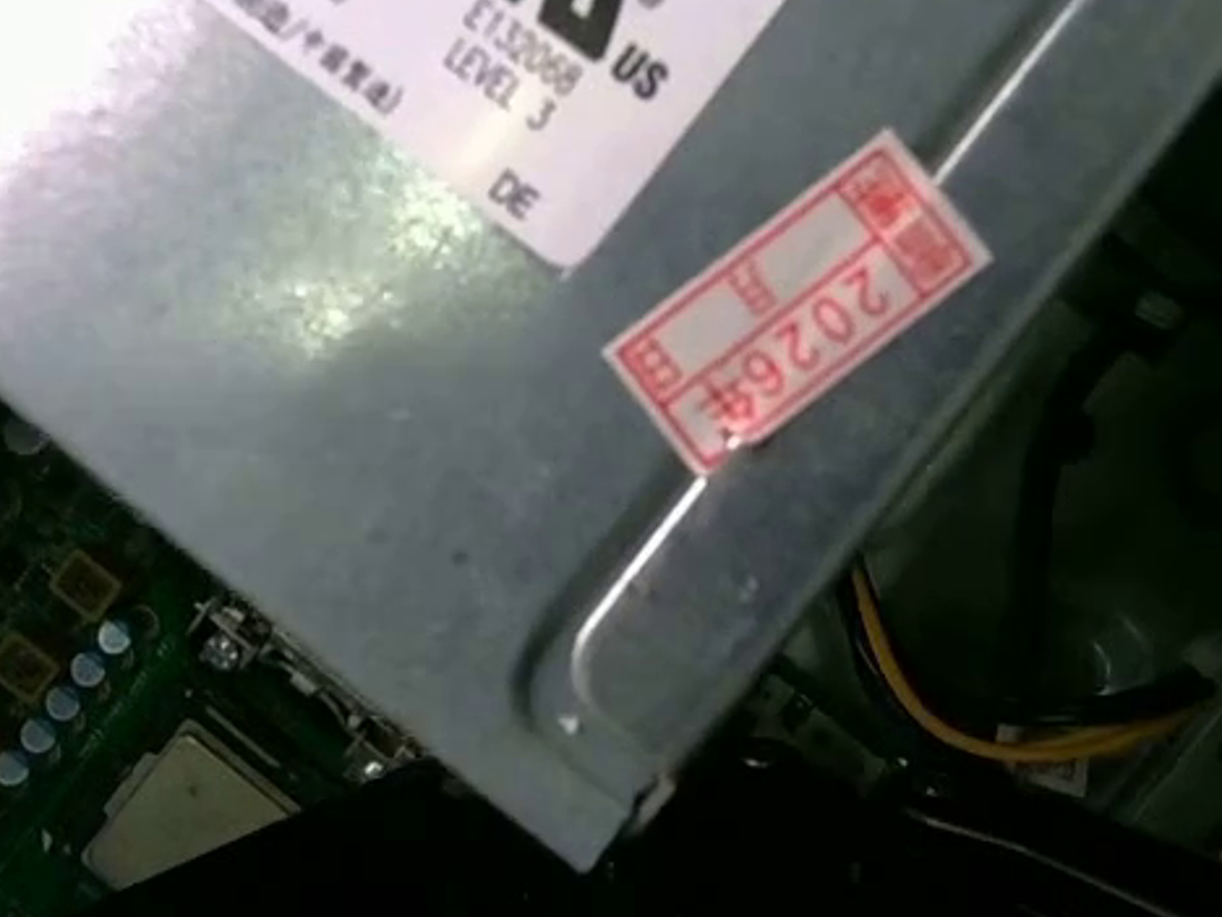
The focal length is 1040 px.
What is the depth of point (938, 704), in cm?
14.9
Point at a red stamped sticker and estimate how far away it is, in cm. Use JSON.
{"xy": [870, 249], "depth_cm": 4.2}
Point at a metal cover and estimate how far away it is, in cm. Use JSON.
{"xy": [278, 338], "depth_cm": 4.3}
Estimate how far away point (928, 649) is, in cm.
19.3
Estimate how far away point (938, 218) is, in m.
0.042
